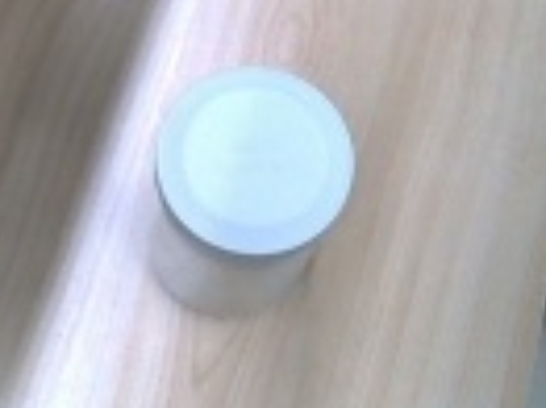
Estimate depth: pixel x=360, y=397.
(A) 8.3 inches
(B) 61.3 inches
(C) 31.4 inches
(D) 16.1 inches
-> (D) 16.1 inches
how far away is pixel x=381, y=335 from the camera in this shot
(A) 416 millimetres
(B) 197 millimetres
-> (A) 416 millimetres
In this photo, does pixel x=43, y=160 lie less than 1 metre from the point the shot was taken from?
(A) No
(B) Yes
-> (B) Yes
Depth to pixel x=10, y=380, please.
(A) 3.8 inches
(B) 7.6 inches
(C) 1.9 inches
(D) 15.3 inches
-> (D) 15.3 inches
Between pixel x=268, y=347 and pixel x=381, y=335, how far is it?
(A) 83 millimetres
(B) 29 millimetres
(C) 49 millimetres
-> (C) 49 millimetres
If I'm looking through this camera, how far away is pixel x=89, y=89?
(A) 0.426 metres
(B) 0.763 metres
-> (A) 0.426 metres
